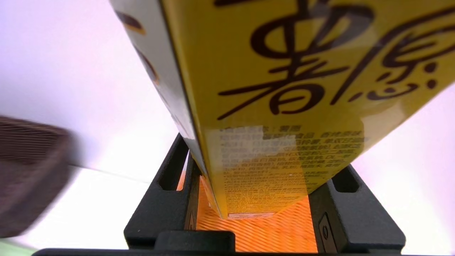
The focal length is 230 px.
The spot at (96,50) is 26.9 centimetres above the table.
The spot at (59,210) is 0.0 centimetres above the table.
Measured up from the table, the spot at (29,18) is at 30.1 centimetres.
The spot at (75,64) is 24.2 centimetres above the table.
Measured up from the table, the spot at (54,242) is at 0.0 centimetres.
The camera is 38.5 centimetres above the table.
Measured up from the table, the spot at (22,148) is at 5.1 centimetres.
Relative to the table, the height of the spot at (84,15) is 31.4 centimetres.
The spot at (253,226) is 2.5 centimetres above the table.
